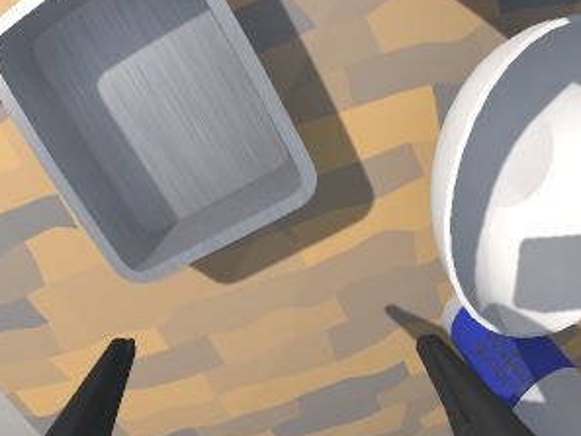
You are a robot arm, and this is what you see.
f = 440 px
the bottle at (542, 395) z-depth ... 7.4 inches
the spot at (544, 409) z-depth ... 7.2 inches
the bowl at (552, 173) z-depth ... 10.2 inches
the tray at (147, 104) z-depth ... 8.2 inches
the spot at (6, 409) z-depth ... 44.3 inches
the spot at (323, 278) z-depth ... 10.5 inches
